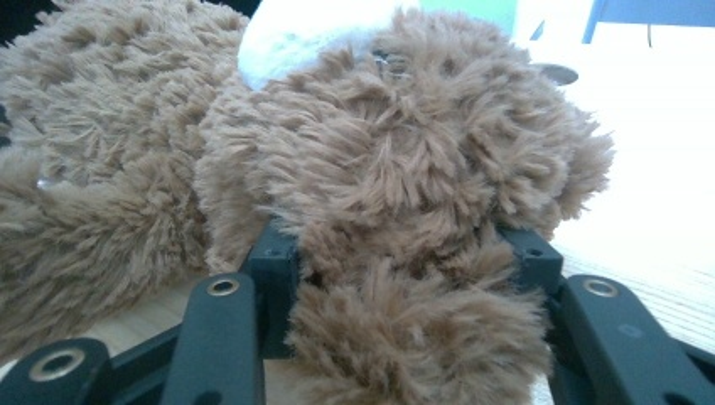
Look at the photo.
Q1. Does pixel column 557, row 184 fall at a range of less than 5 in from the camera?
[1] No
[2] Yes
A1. 2

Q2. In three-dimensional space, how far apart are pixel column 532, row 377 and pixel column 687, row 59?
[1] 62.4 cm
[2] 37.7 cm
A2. 2

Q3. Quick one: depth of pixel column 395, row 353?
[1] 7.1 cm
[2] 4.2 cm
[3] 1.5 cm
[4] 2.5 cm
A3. 1

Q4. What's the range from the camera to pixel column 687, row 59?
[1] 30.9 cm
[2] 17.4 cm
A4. 1

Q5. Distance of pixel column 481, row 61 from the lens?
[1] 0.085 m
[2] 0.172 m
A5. 1

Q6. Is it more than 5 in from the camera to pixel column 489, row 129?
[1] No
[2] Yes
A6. 1

